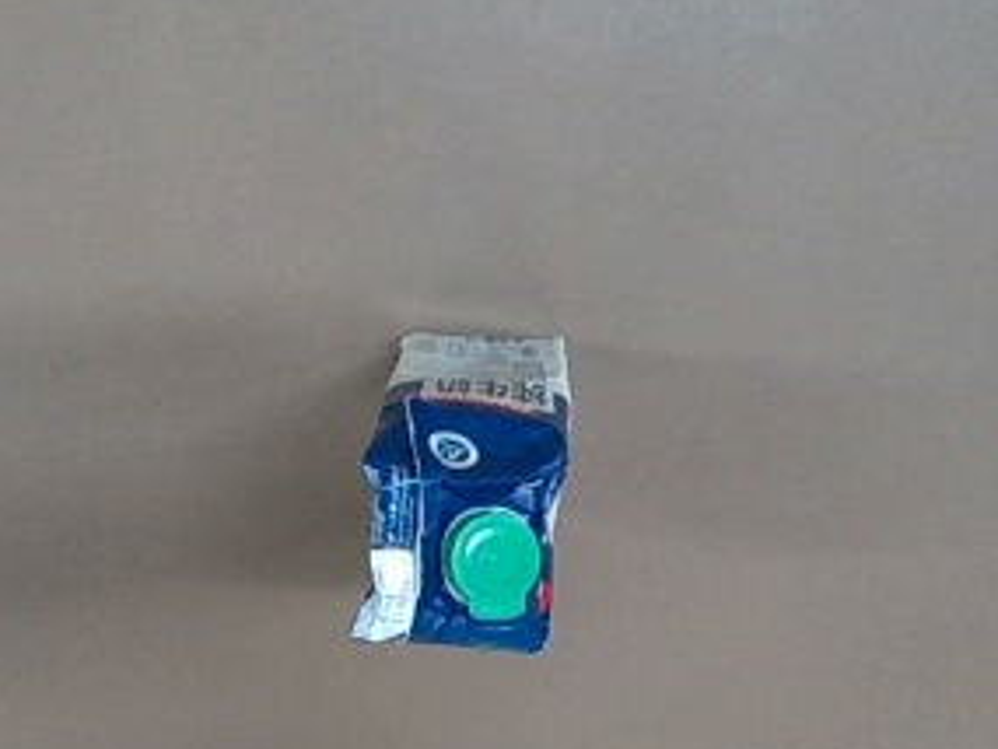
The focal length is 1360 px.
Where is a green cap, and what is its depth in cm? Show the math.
Location: (491, 558)
Edge pixels: (491, 509), (491, 621)
Span in the image = 621 - 509 = 112 px
Actual span ≈ 3.7 cm
Distance = focal length * actual span / span in the image = 1360 * 3.7 / 112 = 44.9 cm
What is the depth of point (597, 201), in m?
0.620
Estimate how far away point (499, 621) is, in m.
0.450
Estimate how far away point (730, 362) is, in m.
0.631
